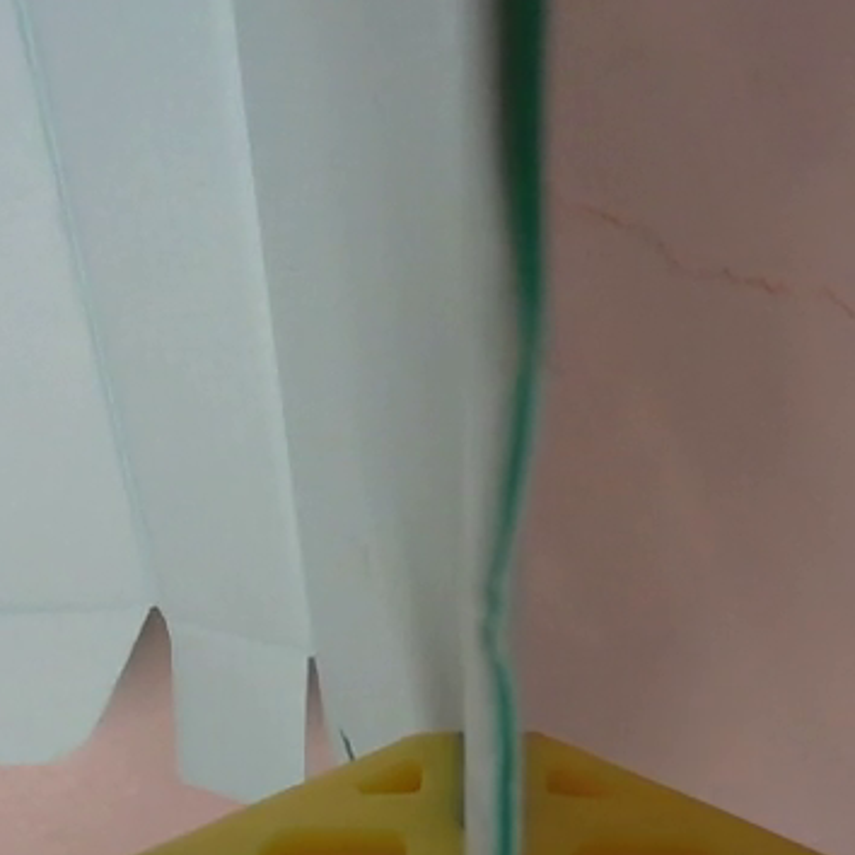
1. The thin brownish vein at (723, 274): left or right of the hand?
right
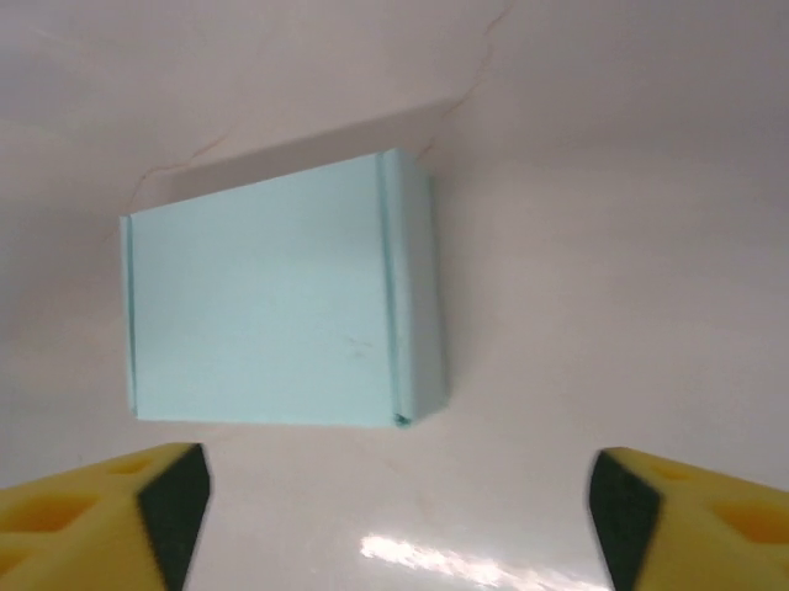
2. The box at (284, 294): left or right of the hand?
left
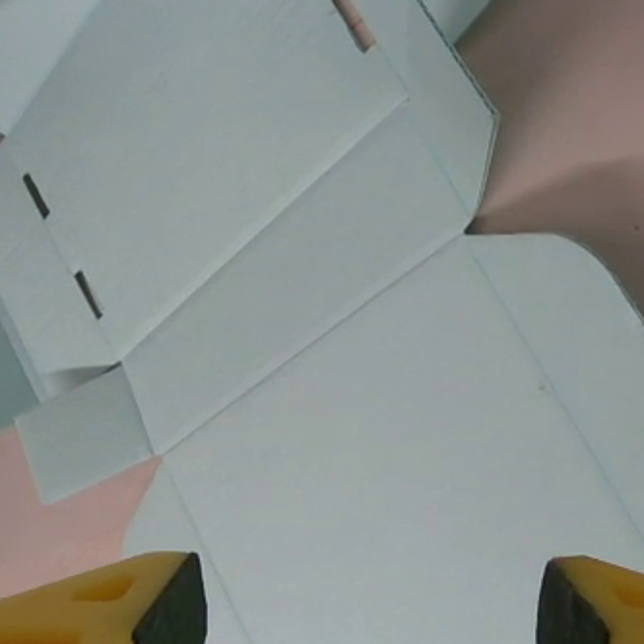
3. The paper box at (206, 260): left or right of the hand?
left
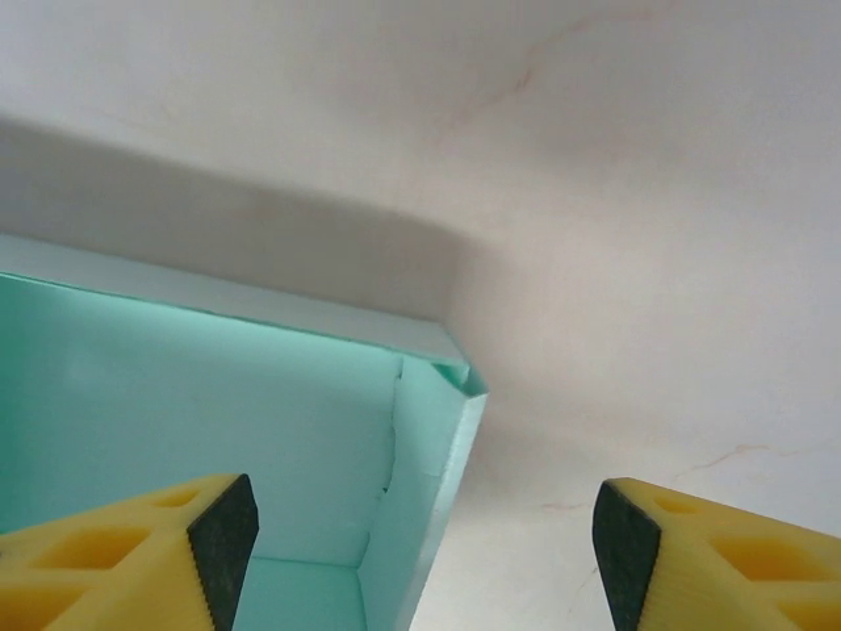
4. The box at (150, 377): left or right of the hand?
left
